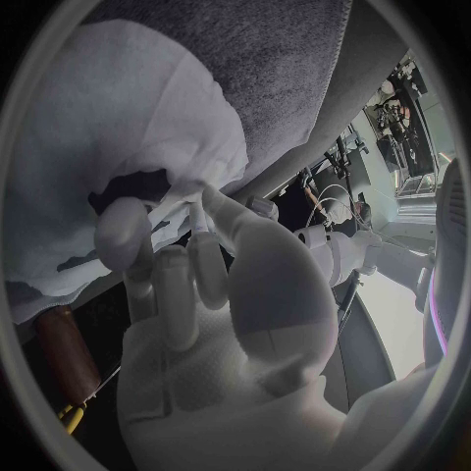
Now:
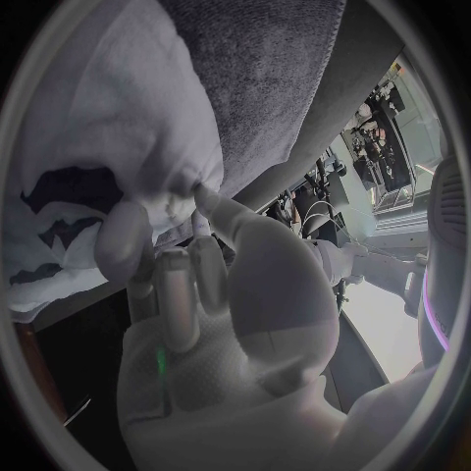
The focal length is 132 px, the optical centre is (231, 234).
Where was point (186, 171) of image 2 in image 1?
[218, 163]
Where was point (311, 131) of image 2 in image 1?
[327, 117]
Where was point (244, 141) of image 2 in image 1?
[266, 135]
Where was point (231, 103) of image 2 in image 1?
[253, 114]
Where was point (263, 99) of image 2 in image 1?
[279, 105]
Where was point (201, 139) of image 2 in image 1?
[231, 141]
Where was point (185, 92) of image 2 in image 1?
[221, 114]
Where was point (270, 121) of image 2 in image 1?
[286, 118]
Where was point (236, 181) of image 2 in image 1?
[260, 163]
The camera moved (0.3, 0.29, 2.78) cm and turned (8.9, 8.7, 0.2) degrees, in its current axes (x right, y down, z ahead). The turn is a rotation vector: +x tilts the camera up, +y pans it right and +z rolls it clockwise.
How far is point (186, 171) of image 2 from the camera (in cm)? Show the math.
Same point in image 1: (218, 163)
Lens distortion: too large to triangulate
Depth ≈ 8.6 cm
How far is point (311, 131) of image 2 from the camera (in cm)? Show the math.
Same point in image 1: (327, 117)
Lens distortion: too large to triangulate
Depth ≈ 14.9 cm
